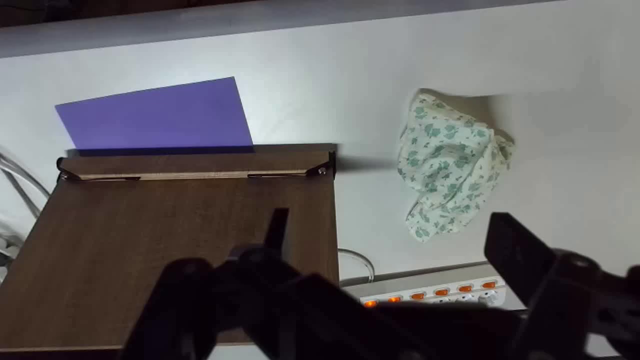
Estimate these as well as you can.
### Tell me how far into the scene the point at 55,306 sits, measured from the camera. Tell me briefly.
41.7 cm from the camera.

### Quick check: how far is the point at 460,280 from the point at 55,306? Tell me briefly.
About 60.4 cm apart.

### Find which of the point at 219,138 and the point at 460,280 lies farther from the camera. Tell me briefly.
I think the point at 460,280.

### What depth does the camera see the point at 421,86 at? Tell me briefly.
The point at 421,86 sits about 52.2 cm away.

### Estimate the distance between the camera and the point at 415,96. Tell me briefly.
It's 52.9 cm away.

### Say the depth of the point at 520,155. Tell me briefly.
58.4 cm.

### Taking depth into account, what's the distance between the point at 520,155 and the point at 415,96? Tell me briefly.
Roughly 20.6 cm.

